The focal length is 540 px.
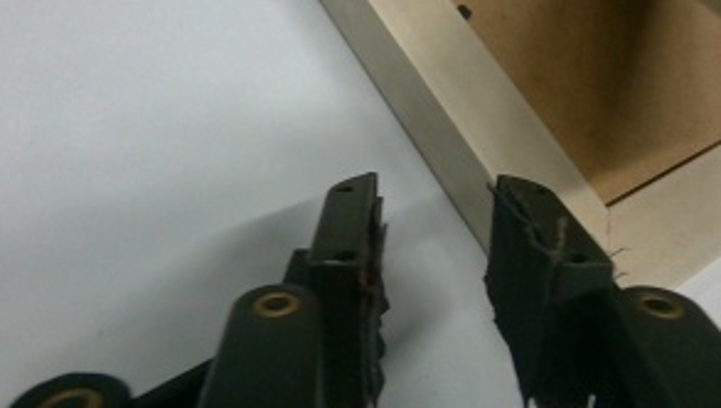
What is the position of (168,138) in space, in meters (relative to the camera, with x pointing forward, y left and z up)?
(0.128, 0.045, 0.015)

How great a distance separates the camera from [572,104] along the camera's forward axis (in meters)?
0.140

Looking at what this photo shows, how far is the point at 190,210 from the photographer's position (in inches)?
4.79

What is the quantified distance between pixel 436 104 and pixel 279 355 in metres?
0.066

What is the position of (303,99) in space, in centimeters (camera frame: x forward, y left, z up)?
(14.2, 1.5, 2.8)

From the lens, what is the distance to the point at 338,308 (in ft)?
0.249

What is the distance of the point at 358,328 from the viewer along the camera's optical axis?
0.076 m

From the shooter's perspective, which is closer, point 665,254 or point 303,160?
point 665,254

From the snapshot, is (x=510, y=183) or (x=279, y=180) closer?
(x=510, y=183)

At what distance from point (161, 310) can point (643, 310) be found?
89 mm

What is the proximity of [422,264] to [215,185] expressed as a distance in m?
0.052

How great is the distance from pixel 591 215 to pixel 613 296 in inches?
1.63

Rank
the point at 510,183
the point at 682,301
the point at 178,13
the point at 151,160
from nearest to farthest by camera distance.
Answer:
the point at 682,301 → the point at 510,183 → the point at 151,160 → the point at 178,13

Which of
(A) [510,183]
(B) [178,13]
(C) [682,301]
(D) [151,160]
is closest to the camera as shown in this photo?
(C) [682,301]

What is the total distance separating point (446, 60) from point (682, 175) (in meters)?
0.065

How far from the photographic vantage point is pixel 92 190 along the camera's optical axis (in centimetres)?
11.9

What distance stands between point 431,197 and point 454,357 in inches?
1.58

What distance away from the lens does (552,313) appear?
0.077 metres

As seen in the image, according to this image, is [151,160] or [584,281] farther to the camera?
[151,160]

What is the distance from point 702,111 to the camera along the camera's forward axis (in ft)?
0.501

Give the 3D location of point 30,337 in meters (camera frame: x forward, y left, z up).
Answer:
(0.103, 0.062, -0.025)

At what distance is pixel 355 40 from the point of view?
14.8cm

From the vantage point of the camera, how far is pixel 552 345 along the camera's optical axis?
0.255ft
